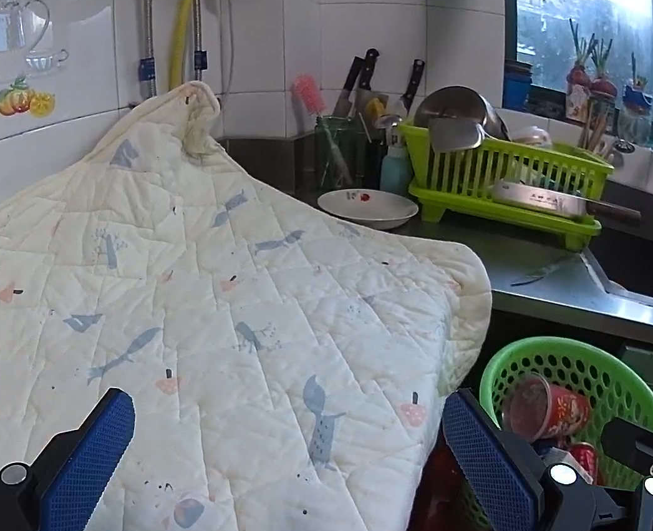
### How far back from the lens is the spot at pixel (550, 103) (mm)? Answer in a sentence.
The distance between the lens and the spot at pixel (550, 103) is 848 millimeters.

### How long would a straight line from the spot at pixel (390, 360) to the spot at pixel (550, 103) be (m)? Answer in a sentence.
The distance from the spot at pixel (390, 360) to the spot at pixel (550, 103) is 0.909 meters.

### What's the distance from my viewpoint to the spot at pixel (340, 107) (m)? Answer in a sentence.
The spot at pixel (340, 107) is at a depth of 0.975 meters.

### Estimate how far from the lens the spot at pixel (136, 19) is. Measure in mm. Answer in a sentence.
The spot at pixel (136, 19) sits 520 millimeters from the camera.

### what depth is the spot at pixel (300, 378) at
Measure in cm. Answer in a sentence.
From where the picture was taken, the spot at pixel (300, 378) is about 32.9 centimeters away.

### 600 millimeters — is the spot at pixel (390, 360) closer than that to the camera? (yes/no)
Yes.

